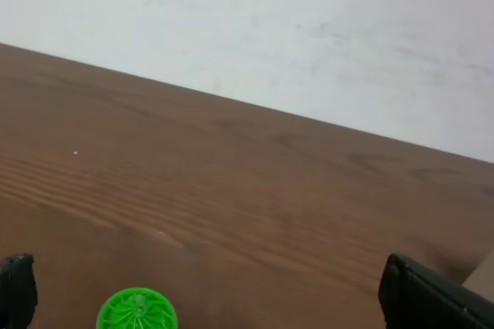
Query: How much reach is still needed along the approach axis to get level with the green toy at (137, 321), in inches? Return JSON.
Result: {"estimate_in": 3.3}
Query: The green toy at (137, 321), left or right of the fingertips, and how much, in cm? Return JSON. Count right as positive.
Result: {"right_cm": -4.1}
